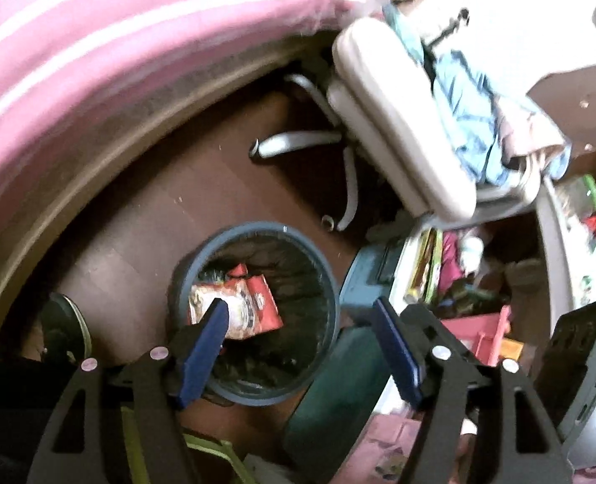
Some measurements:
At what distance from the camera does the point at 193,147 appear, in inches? about 24.4 in
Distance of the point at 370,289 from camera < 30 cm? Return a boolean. false
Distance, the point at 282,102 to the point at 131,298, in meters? about 0.798 m
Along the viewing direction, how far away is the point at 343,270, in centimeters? about 91.0 cm
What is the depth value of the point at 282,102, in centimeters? about 84.2 cm
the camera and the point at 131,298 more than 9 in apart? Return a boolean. true
